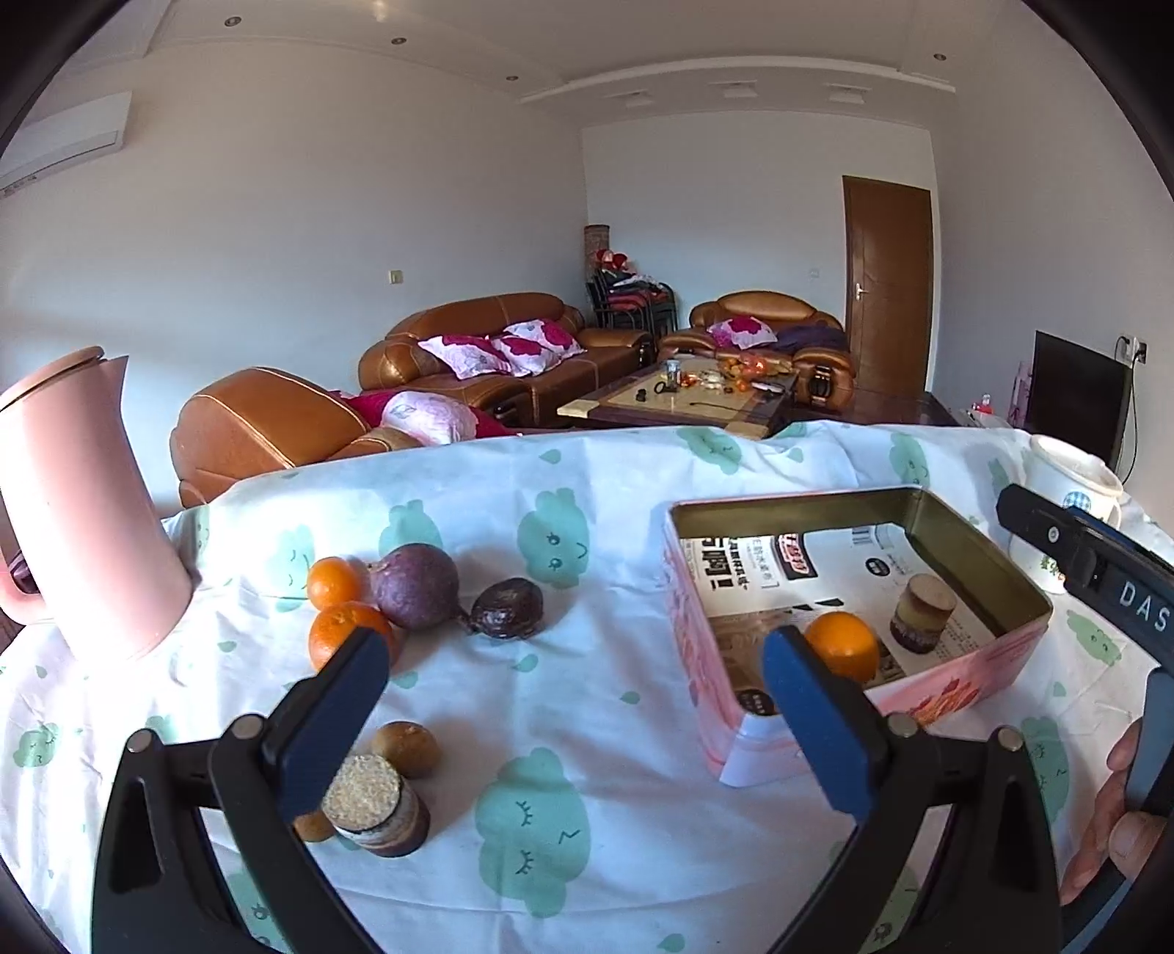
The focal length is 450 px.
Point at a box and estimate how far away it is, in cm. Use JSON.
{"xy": [748, 750], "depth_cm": 12.9}
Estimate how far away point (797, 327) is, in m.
3.121
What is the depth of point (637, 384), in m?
1.964
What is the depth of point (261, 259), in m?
1.618
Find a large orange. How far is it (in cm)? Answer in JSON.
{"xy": [841, 637], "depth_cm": 16.7}
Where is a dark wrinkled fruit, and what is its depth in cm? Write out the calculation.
Position in the image: (507, 610)
Edges: (472, 608), (542, 608)
Apparent span = 542 − 472 = 70 px
Physical span ≈ 3.7 cm
Depth = focal length × physical span ÷ apparent span = 450 × 3.7 ÷ 70 = 23.8 cm
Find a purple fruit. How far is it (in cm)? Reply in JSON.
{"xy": [413, 581], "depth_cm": 21.3}
